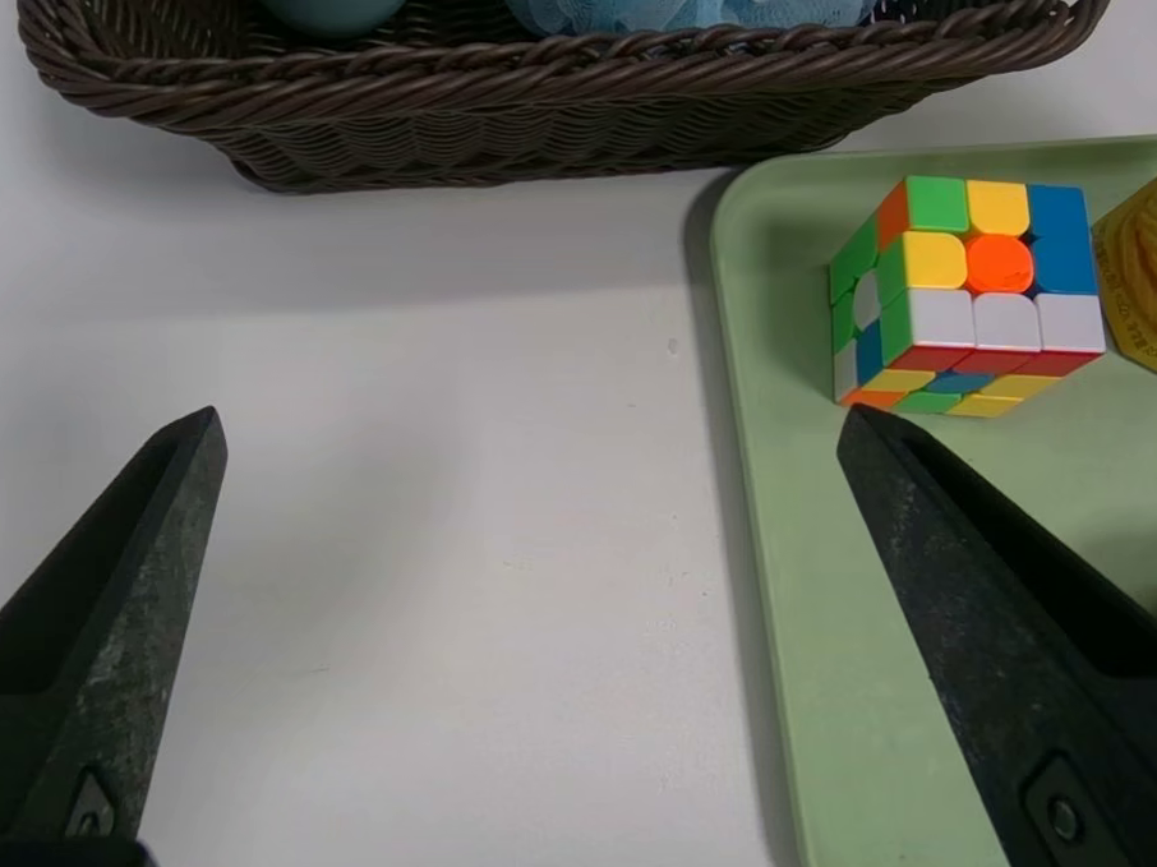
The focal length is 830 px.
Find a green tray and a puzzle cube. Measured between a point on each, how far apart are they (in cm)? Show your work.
Green tray: pixel (1141, 455), depth: about 28.2 cm
Puzzle cube: pixel (964, 278), depth: about 24.0 cm
Gap in the image plane: about 10.1 cm
Depth gap = 28.2 - 24.0 = 4.2 cm
Total distance = sqrt(gap in the image plane^2 + depth gap^2) = sqrt(10.1^2 + 4.2^2) = 10.9 cm
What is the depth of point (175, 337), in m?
0.304
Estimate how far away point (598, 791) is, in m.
0.259
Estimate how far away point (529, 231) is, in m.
0.311
